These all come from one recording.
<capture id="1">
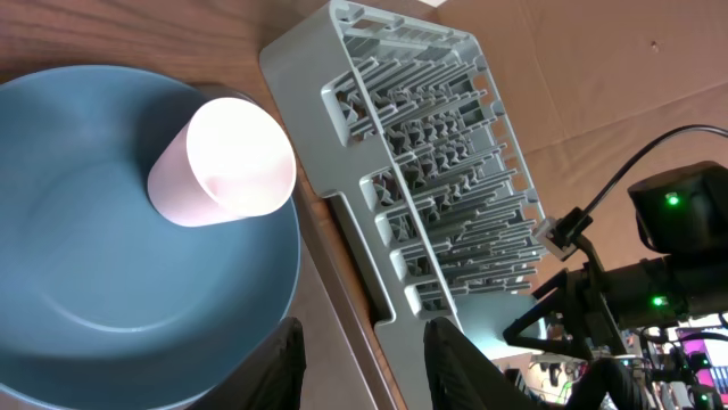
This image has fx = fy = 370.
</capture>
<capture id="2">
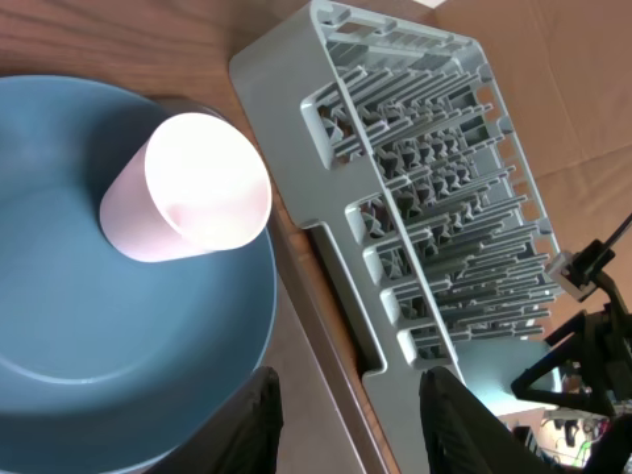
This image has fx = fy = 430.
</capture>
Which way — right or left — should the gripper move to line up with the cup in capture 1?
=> left
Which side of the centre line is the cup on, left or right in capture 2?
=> left
